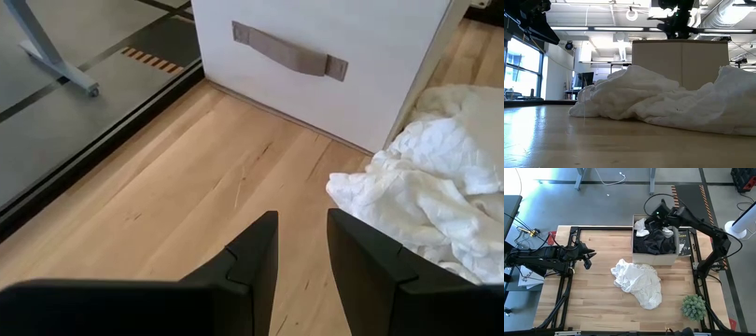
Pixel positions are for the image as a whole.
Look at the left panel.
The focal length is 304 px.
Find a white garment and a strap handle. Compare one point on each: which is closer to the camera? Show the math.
White garment: pixel (476, 186), depth ~ 26.8 cm
Strap handle: pixel (289, 49), depth ~ 32.3 cm
Depths: 26.8 < 32.3
Answer: white garment
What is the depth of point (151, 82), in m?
1.88
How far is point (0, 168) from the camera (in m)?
1.46
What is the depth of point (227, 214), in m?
0.34
